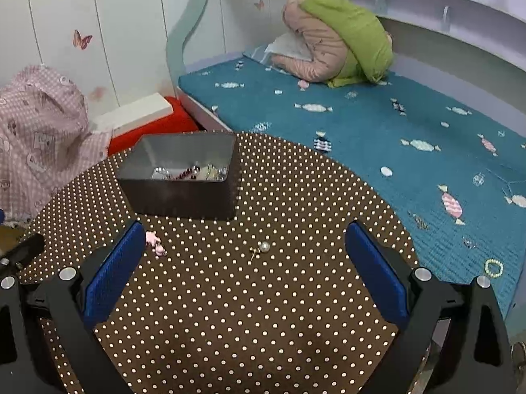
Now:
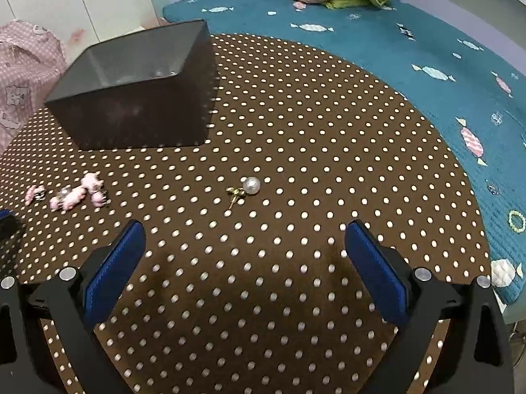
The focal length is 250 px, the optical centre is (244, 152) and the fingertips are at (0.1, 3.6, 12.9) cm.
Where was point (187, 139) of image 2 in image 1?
[221, 215]
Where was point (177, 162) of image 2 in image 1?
[215, 230]
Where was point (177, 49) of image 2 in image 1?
[216, 153]
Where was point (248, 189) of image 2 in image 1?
[262, 249]
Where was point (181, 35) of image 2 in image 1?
[219, 143]
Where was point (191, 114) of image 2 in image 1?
[226, 201]
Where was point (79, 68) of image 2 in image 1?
[137, 152]
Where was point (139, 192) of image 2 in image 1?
[189, 248]
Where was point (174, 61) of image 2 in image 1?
[213, 162]
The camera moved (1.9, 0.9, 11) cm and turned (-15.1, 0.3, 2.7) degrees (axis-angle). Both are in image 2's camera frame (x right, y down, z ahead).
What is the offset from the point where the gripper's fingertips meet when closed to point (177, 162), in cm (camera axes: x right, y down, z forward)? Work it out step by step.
Match in image 1: (215, 230)
Lens distortion: small
With the camera's turn undone = (215, 230) rotated by (15.1, -0.3, -2.7) degrees = (217, 163)
Parallax in x = 217 - 177 = 40 px
Pixels from centre = 217 - 244 = -27 px
Depth = (focal length × move right - pixels from centre × move ahead) / parallax = (250 × 1.9 - (-27) × 11) / 40 = (475 - (-297)) / 40 = 772 / 40 = 19.3 cm
Right of the camera = (x - centre x) × depth / focal length = (177 - 244) × 19.3 / 250 = -5.2 cm
Down from the camera = (y - centre y) × depth / focal length = (162 - 152) × 19.3 / 250 = 0.8 cm
From the fingertips = (right, down, depth) - fingertips = (-5.2, 0.8, 19.3) - (0.1, 3.6, 12.9) = (-5.3, -2.8, 6.4) cm
Between the fingers? no
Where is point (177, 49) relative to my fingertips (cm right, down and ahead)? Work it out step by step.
Match in image 1: (216, 153)
Lens distortion: too large to triangulate
Estimated depth ≈ 16.8 cm
Right of the camera ≈ -5.0 cm
Down from the camera ≈ -7.6 cm
From the fingertips = (right, down, depth) - fingertips = (-5.0, -7.6, 16.8) - (0.1, 3.6, 12.9) = (-5.1, -11.2, 3.9) cm
Between the fingers? no
